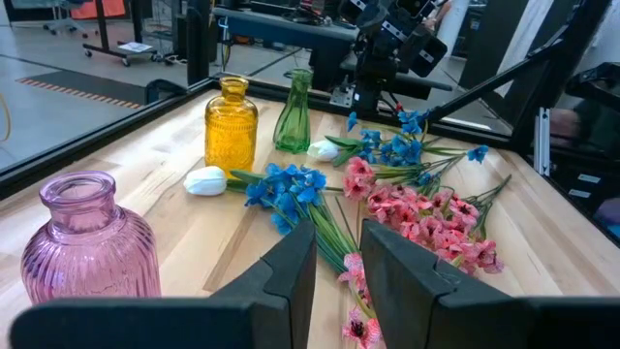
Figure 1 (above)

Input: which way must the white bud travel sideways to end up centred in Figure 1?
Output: right
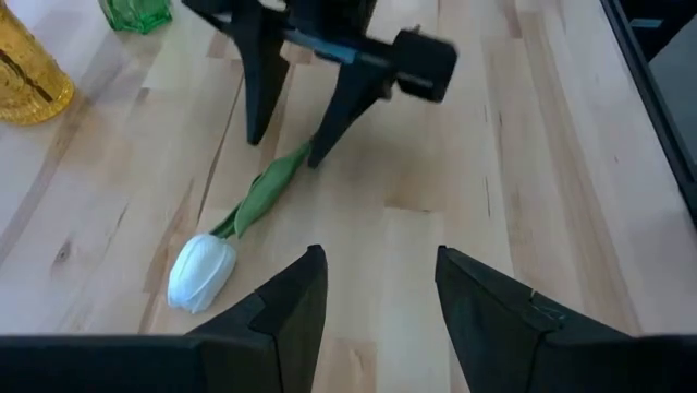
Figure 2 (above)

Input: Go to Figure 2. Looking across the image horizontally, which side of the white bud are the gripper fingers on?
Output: right
